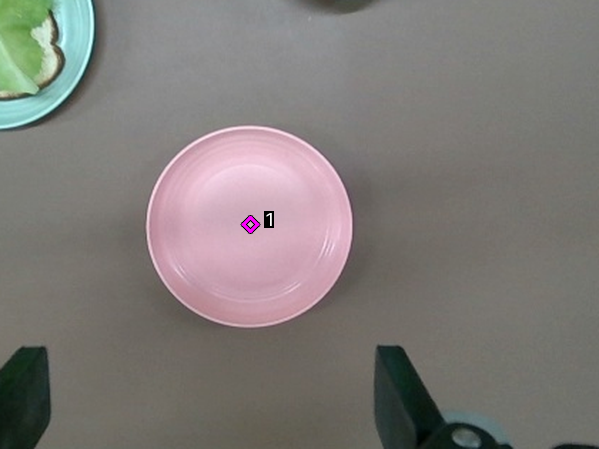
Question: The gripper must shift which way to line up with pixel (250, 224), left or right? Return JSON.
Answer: {"result": "right"}

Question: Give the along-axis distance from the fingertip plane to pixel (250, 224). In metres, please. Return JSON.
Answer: {"result_m": 0.387}

